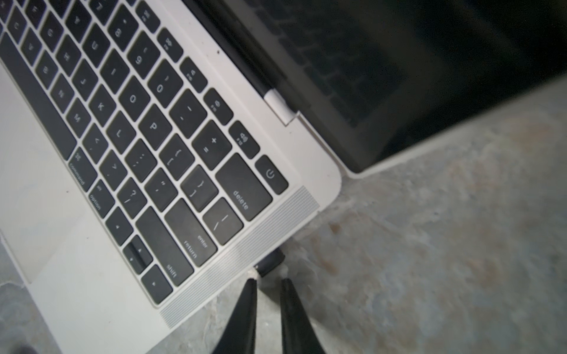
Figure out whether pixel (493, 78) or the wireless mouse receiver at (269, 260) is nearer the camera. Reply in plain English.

The closer one is pixel (493, 78).

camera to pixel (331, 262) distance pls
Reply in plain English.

Looks like 3.6 inches.

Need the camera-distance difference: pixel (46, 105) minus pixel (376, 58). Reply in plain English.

Roughly 2.1 inches farther from the camera.

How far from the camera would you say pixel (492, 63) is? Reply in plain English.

It's about 2.4 inches away.

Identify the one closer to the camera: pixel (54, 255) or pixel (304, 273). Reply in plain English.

Pretty sure it's pixel (304, 273).

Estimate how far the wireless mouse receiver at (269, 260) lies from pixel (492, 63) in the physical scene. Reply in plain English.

Roughly 4.2 inches in a straight line.

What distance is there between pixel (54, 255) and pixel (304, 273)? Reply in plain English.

Around 6.5 inches.

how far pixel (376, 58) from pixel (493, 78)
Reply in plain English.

About 1.4 inches apart.

